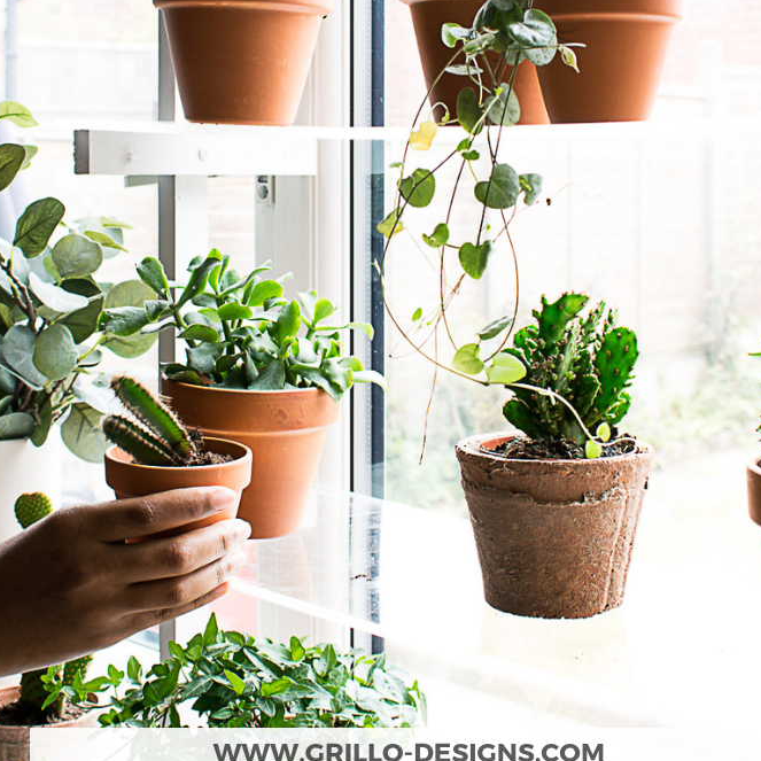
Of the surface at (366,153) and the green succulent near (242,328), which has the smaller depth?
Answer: Looking at the surface at (366,153) and the green succulent near (242,328), what sits nearer the lens is the green succulent near (242,328).
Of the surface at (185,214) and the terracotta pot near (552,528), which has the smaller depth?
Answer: Looking at the surface at (185,214) and the terracotta pot near (552,528), what sits nearer the lens is the terracotta pot near (552,528).
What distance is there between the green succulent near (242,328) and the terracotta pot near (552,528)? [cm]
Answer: As the crow flies, the green succulent near (242,328) to the terracotta pot near (552,528) is 30.8 centimeters.
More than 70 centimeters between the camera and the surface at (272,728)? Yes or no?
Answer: yes
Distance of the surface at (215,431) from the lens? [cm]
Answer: Seen from the camera, the surface at (215,431) lies at a depth of 122.1 centimeters.
